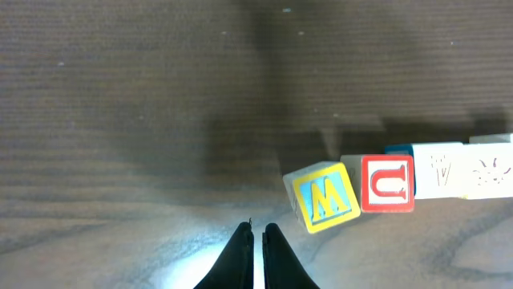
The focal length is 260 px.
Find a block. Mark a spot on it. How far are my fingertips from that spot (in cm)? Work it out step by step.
Where the fingertips would meet: pixel (256, 237), depth ≈ 9.5 cm
Block: pixel (380, 172), depth ≈ 13.6 cm
Forward = object depth − fingertip depth = 13.6 − 9.5 = 4.1 cm
Right of the fingertips ≈ 6.5 cm
Down from the fingertips ≈ -1.9 cm
Total distance = √(forward² + right² + down²) = √(4.1² + 6.5² + (-1.9)²) = 7.9 cm
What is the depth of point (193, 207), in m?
0.159
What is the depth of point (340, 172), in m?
0.133
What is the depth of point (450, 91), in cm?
17.7
